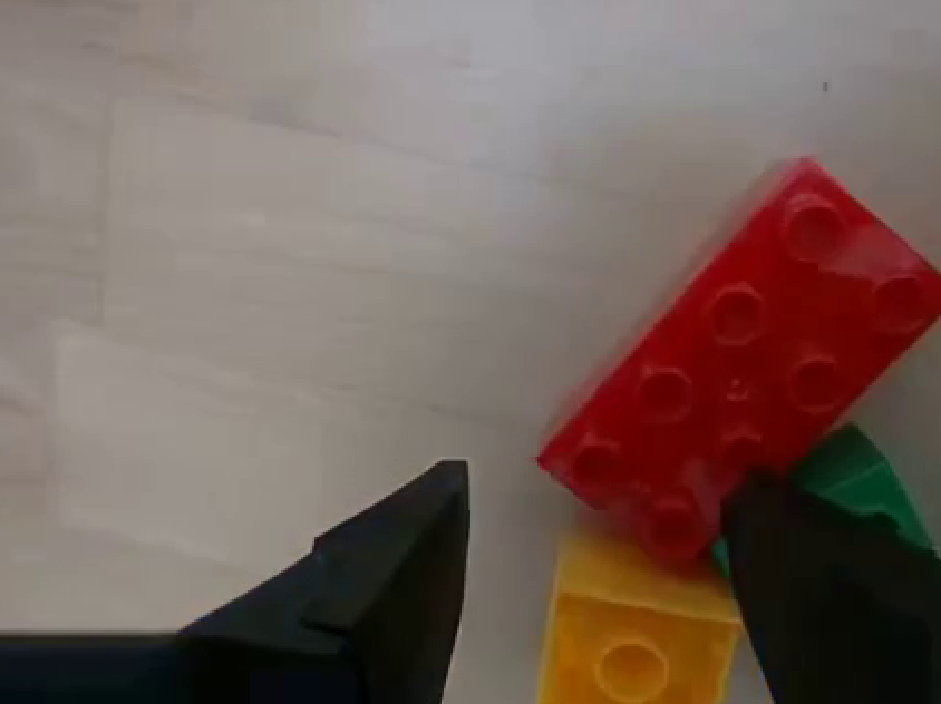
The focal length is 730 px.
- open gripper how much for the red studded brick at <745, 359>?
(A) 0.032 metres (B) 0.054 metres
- A
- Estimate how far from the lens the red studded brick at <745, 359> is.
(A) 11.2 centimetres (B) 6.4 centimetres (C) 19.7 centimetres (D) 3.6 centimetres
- A
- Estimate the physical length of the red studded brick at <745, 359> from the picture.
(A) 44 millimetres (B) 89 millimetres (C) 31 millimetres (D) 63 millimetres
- D
